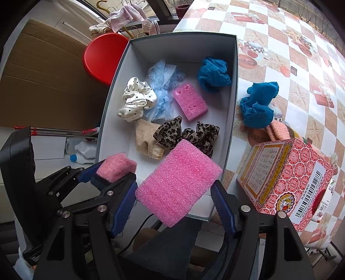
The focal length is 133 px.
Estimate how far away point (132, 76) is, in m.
0.242
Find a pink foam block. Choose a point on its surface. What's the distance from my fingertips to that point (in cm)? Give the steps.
Where the fingertips would meet: pixel (175, 184), depth ≈ 12.9 cm
Pink foam block: pixel (179, 181), depth ≈ 10.8 cm
Ahead = object depth - fingertip depth = 10.8 - 12.9 = -2.1 cm
Right of the fingertips ≈ 0.3 cm
Down from the fingertips ≈ -0.8 cm
Distance = sqrt(ahead^2 + right^2 + down^2) = sqrt((-2.1)^2 + 0.3^2 + (-0.8)^2) = 2.3 cm
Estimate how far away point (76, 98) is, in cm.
64.4
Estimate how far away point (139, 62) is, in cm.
24.8
